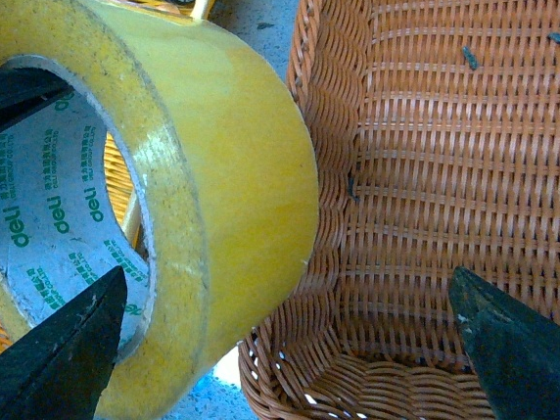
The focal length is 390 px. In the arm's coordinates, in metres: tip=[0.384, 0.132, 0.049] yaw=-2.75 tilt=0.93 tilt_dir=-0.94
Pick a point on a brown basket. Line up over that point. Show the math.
Brown basket: at (439, 151)
Spot straight below the gripper: (279, 277)
Error right in the image: about 0.067 m
Error up in the image: about 0.087 m
Image right, in the arm's axes = (cos(yaw), sin(yaw)) = (cos(-2.75), sin(-2.75)) = (-0.924, -0.382)
Image up, in the arm's axes = (-sin(yaw), cos(yaw)) = (0.382, -0.924)
Move = error right * image right + error up * image up = 0.067 * (-0.924, -0.382) + 0.087 * (0.382, -0.924) = (-0.029, -0.106) m
Goal = tip + move = (0.384, 0.132) + (-0.029, -0.106) = (0.355, 0.026) m
Distance to move = sqrt((-0.029)^2 + (-0.106)^2) = 0.110 m
Already lined up (within 0.02 m)? 0.110 >= 0.02, so no
